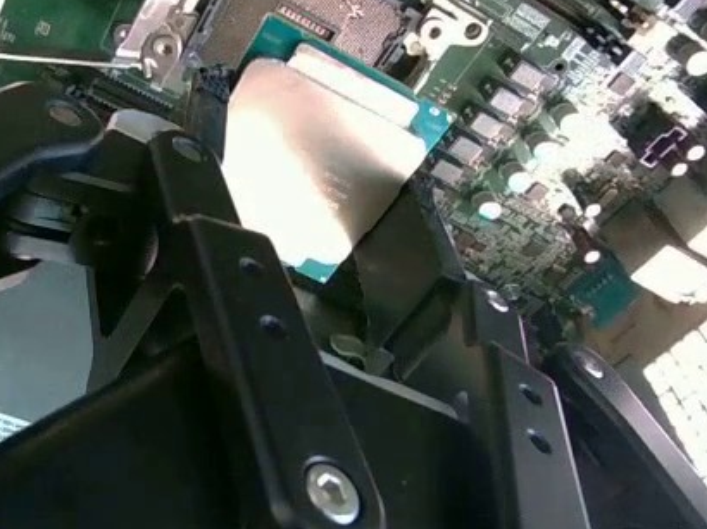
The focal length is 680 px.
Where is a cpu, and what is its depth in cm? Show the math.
Location: (314, 162)
Edges: (229, 95), (388, 204)
Apparent span = sqrt((388 - 229)^2 + (204 - 95)^2) = 193 px
Actual span: about 4.3 cm
Depth = focal length * actual span / apparent span = 680 * 4.3 / 193 = 15.2 cm
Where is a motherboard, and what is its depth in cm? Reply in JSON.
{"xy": [669, 119], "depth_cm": 21.8}
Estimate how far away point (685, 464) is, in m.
0.10
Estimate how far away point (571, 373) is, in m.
0.11
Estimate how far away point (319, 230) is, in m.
0.16
